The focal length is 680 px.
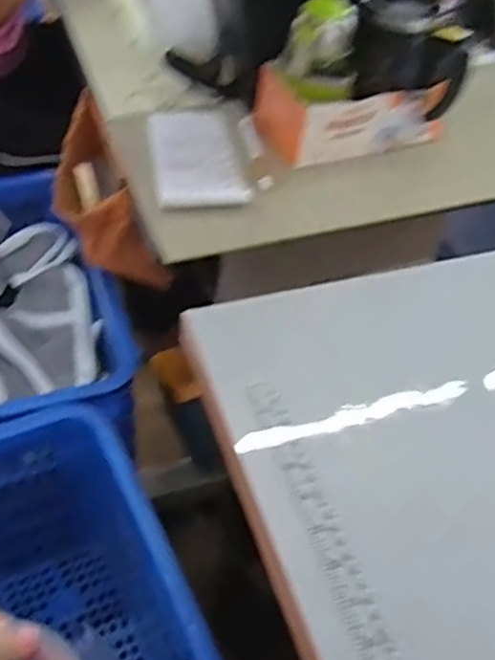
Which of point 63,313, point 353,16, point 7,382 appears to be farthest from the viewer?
point 63,313

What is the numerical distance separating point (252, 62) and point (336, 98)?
11.8cm

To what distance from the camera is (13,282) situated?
917mm

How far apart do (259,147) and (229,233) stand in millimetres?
142

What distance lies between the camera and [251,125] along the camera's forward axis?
0.745m

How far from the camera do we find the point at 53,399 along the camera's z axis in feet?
2.265

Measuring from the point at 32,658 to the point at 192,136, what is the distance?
544mm

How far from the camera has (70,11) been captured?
98.1cm

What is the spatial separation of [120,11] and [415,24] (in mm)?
484

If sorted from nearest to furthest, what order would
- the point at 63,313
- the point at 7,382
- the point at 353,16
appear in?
the point at 353,16
the point at 7,382
the point at 63,313

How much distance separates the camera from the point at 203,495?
1191 millimetres

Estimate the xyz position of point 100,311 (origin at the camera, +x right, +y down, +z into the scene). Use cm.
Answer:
(-19.7, -2.4, 89.0)

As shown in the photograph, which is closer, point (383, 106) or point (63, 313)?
point (383, 106)

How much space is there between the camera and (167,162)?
2.283 feet

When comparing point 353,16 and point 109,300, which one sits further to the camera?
point 109,300

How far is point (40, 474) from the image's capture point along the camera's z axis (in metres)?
0.731

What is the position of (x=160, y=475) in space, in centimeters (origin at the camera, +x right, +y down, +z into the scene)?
(-14.9, 24.4, 112.9)

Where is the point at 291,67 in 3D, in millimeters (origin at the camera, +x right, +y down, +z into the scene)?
(41, -254, 662)

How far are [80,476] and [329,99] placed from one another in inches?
19.67

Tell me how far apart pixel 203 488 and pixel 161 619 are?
37.8cm

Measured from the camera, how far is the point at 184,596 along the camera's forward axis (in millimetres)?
563

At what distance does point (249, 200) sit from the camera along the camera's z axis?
665mm

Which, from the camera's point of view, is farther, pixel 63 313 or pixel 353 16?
pixel 63 313
